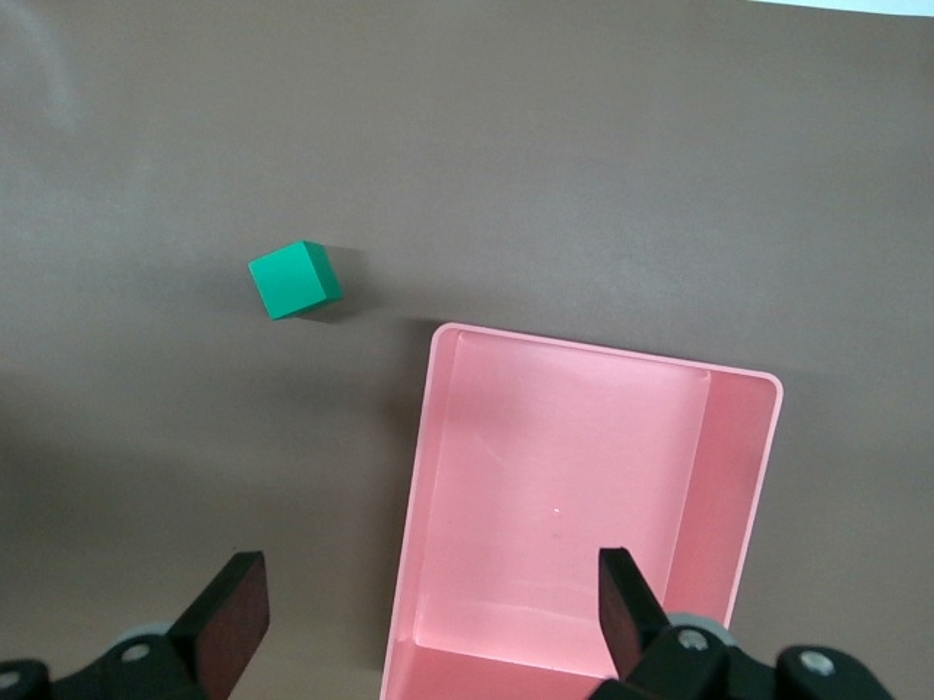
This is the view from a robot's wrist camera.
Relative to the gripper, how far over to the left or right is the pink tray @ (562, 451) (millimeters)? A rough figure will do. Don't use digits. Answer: right by ninety-four millimetres
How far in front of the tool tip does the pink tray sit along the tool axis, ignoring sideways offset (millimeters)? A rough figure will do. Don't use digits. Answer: three hundred twenty-two millimetres
